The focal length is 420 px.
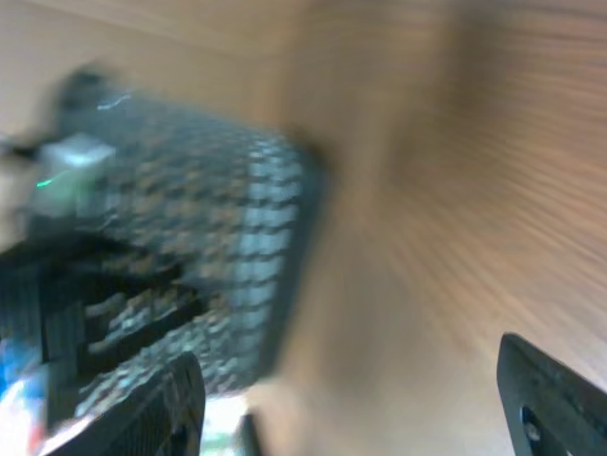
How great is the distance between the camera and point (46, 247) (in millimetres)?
247

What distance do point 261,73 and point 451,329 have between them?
69.2 cm

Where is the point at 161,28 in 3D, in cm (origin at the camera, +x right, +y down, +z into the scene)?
(-25.0, -35.2, 75.2)

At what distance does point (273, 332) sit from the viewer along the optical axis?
1.841 feet

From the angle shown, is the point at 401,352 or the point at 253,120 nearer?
the point at 401,352

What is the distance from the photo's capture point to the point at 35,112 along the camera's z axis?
74.5cm

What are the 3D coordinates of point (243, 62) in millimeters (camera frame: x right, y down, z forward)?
(-114, -319, 810)

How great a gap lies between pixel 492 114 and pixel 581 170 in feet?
0.25

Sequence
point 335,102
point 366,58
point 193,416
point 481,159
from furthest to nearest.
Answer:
point 335,102 > point 366,58 > point 481,159 > point 193,416

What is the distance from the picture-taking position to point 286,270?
52.3 cm

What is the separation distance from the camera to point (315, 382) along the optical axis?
471mm

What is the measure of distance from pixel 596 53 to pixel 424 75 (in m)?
0.15

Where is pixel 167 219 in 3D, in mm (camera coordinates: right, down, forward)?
(-136, -9, 433)

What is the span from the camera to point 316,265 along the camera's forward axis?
499 millimetres

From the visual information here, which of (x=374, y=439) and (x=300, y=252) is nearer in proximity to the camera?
(x=374, y=439)

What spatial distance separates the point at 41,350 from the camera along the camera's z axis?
22.4cm

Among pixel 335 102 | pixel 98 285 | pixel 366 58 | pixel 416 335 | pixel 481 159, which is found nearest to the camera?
pixel 98 285

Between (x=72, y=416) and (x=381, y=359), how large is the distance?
0.22m

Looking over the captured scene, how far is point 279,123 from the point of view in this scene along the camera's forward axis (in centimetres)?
71.0

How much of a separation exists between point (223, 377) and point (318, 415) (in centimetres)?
16.2

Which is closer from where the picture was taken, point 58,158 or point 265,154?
point 58,158

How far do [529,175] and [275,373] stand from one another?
0.47 metres

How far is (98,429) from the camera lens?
6.6 cm
